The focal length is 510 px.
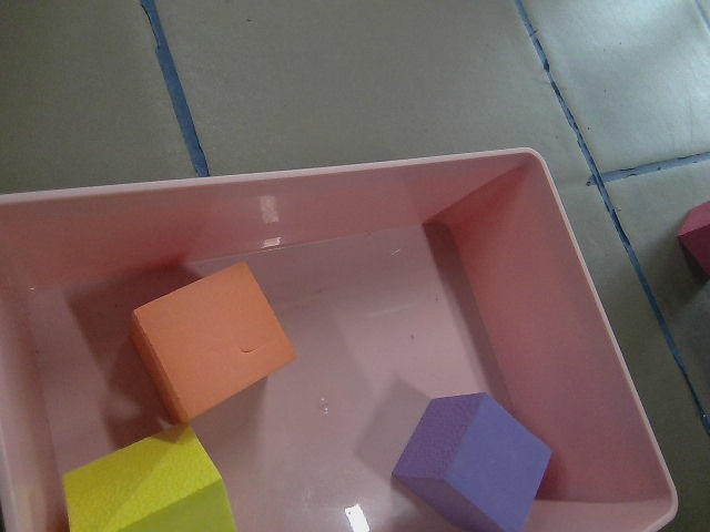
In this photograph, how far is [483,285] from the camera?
408 mm

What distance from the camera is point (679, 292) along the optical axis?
1.758ft

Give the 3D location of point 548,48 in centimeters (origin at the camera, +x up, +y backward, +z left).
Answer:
(24.3, -56.6, -21.3)

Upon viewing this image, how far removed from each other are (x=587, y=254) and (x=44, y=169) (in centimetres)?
45.0

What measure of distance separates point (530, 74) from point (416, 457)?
0.411 m

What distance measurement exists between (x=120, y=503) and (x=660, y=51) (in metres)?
0.778

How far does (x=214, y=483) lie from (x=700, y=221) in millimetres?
567

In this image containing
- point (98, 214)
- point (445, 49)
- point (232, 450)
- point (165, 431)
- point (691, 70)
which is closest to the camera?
point (98, 214)

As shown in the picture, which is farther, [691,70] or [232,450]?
[691,70]

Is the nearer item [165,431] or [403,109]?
[165,431]

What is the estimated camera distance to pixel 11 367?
0.711 feet

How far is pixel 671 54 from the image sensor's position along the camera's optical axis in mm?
683

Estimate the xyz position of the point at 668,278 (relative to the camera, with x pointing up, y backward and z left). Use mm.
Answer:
(-11, -534, -326)

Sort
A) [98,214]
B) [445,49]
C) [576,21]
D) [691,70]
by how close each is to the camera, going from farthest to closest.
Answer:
[691,70]
[576,21]
[445,49]
[98,214]

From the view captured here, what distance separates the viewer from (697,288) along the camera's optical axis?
55.0 cm

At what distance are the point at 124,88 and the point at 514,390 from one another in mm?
356

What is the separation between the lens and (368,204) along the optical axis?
33.6 centimetres

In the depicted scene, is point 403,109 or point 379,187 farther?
point 403,109

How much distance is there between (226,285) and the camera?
27.3 centimetres

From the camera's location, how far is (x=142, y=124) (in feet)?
1.124

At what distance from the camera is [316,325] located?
0.350 m

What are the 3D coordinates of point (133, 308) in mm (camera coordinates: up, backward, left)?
(-24, -303, 130)

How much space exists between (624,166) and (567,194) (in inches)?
4.18
